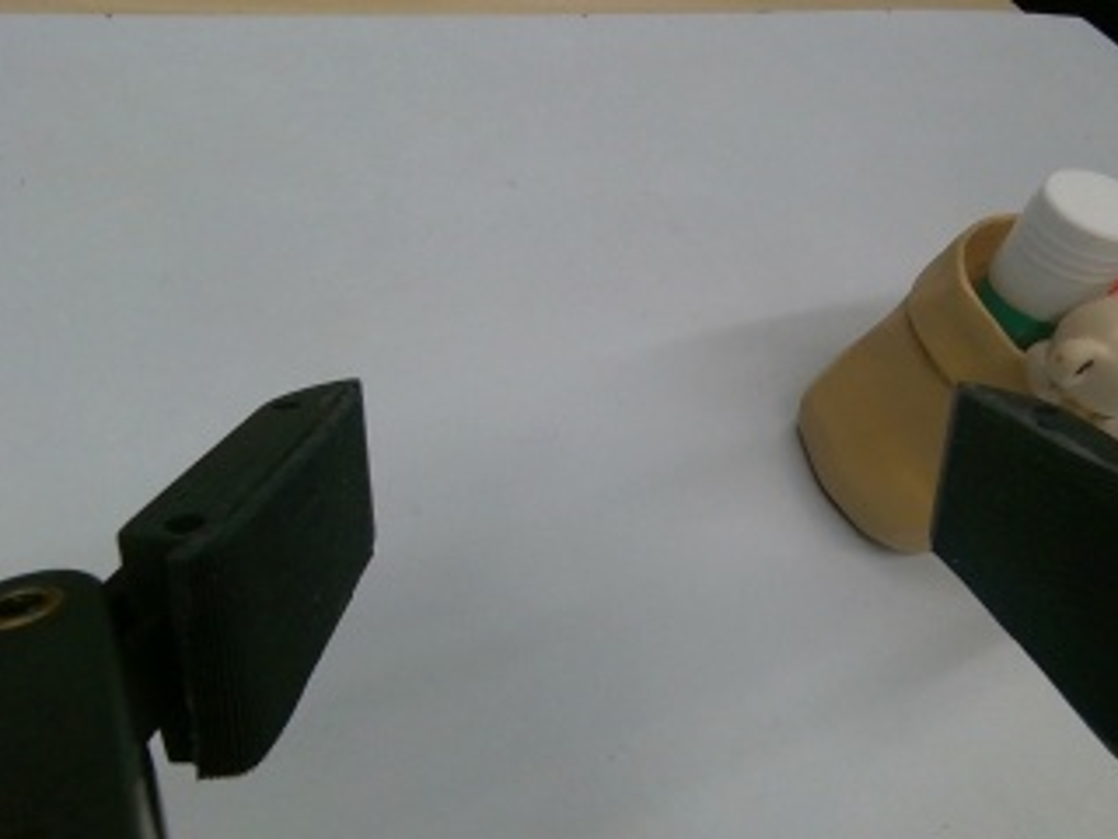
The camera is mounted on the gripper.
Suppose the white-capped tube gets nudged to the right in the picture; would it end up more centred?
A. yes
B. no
B
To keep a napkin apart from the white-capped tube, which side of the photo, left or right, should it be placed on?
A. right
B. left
B
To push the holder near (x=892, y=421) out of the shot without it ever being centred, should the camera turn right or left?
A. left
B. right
A
